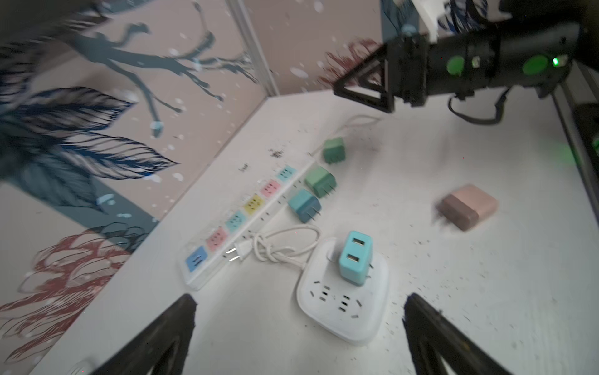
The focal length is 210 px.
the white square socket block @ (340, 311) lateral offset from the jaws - 4.9 centimeters right
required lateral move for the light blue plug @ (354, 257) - Right
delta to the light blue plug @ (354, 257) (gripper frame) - 6.1 centimeters right, 7.4 centimeters down, 10.0 centimeters forward
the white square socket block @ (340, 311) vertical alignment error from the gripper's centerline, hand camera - 13.4 centimeters down
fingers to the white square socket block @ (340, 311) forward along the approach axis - 8.5 centimeters
